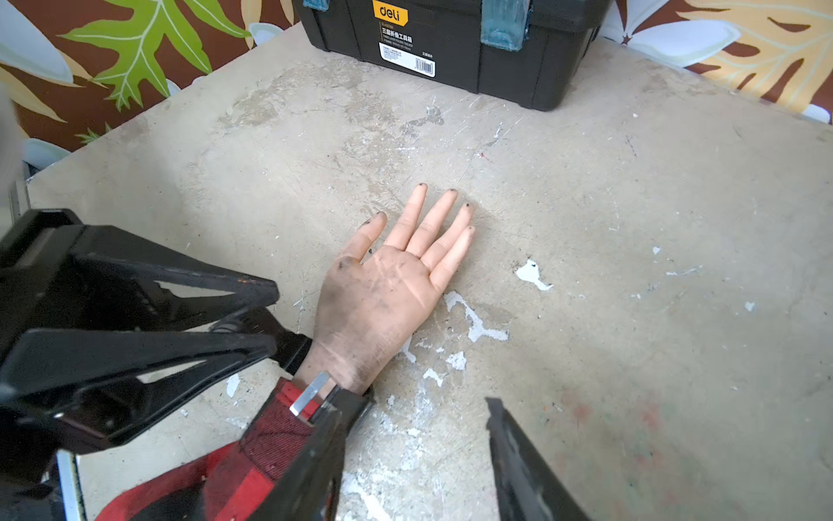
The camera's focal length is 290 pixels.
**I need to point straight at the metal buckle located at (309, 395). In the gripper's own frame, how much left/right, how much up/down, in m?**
0.066 to the left, 0.062 down

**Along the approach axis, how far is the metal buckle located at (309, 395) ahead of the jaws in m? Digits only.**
0.063

